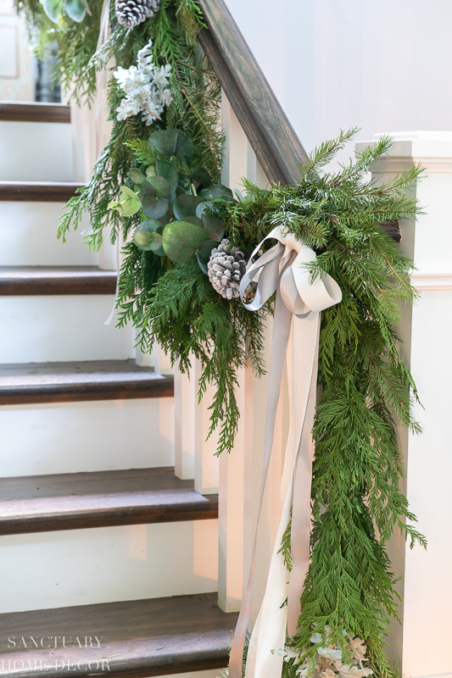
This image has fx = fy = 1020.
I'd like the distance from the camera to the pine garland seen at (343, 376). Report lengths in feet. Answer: 5.7
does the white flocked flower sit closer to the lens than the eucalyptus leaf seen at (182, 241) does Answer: Nope
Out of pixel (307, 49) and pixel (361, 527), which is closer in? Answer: pixel (361, 527)
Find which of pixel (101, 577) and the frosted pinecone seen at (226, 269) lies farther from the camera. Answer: pixel (101, 577)
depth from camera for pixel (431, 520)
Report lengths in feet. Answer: 5.8
